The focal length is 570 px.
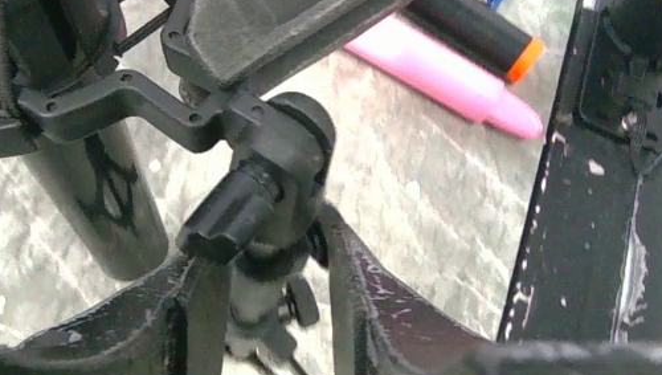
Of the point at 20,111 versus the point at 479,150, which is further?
the point at 479,150

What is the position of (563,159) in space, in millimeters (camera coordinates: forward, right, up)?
(393, 157, 19)

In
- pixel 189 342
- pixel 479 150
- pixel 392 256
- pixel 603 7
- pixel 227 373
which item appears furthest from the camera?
pixel 603 7

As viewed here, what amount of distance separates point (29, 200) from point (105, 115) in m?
0.224

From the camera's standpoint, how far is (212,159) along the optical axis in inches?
13.74

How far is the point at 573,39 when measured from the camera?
44.4cm

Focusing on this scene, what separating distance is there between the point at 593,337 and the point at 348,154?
0.179 m

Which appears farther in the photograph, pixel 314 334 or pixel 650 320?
pixel 650 320

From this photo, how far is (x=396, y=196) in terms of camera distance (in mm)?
359

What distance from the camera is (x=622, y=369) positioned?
0.035 meters

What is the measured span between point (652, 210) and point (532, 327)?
124mm

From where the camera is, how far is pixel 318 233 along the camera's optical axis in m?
0.145

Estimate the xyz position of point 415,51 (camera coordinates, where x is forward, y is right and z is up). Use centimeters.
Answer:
(37.6, 5.5, 9.0)

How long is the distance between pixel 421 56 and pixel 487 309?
0.164m

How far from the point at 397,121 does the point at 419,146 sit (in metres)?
0.022

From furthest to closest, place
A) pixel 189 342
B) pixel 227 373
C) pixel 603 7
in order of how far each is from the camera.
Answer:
1. pixel 603 7
2. pixel 227 373
3. pixel 189 342

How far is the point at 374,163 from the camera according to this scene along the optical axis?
36.7cm

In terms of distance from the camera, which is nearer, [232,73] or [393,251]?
[232,73]

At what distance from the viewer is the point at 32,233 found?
31.1 centimetres

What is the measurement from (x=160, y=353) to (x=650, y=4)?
16.84 inches

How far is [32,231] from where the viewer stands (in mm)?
311

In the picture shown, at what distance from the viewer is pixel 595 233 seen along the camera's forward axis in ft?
1.215

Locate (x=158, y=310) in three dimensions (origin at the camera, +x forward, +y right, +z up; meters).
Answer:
(0.086, -0.026, -0.019)
